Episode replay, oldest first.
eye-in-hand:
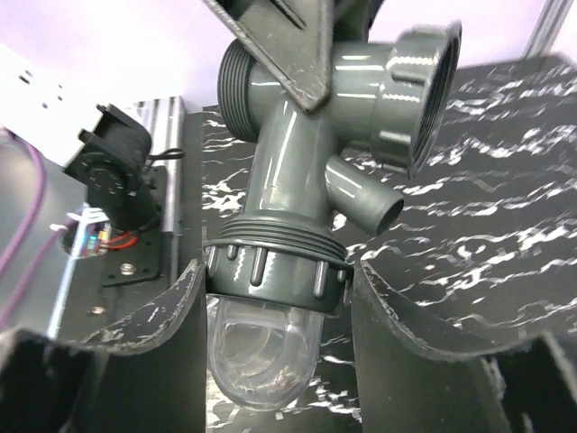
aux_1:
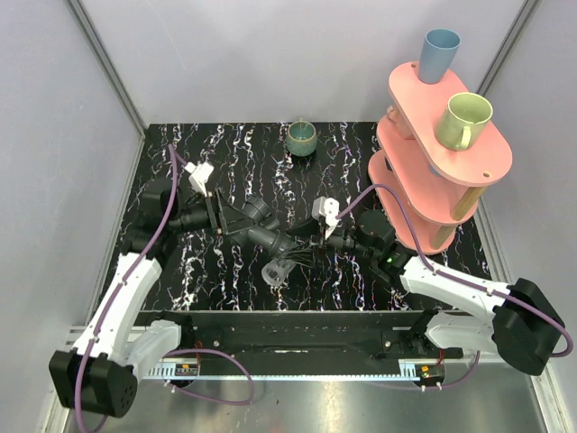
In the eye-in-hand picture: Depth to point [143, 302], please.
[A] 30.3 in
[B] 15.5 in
B

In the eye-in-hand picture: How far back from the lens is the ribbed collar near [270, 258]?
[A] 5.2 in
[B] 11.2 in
A

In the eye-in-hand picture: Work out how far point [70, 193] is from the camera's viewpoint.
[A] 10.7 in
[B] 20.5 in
B

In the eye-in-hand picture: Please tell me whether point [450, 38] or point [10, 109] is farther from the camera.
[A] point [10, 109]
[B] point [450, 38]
A

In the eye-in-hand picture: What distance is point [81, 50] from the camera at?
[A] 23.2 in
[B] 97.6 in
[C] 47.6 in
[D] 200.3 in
A

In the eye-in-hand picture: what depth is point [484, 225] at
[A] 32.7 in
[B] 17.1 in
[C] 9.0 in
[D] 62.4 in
B

